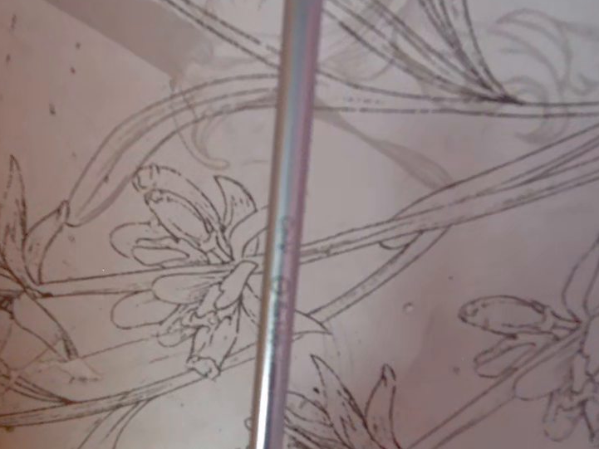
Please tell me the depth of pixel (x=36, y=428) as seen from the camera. 12.8 cm
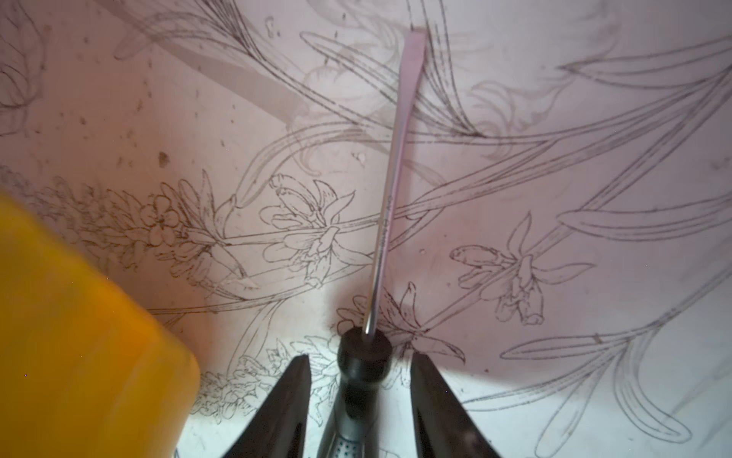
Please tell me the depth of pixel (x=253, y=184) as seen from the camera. 10.7 cm
